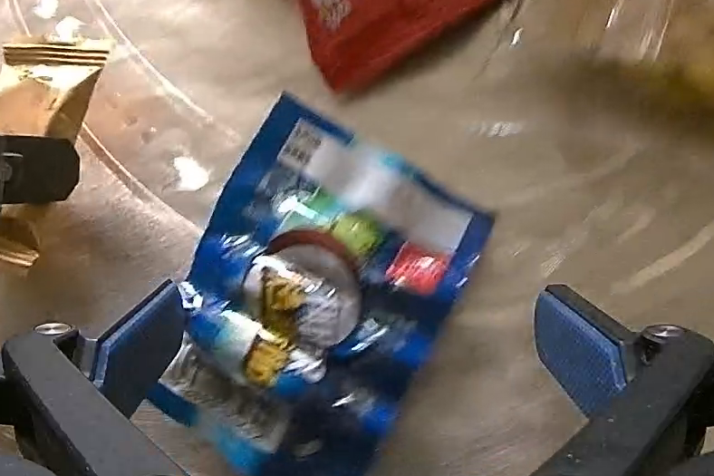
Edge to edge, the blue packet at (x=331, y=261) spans 6 cm.
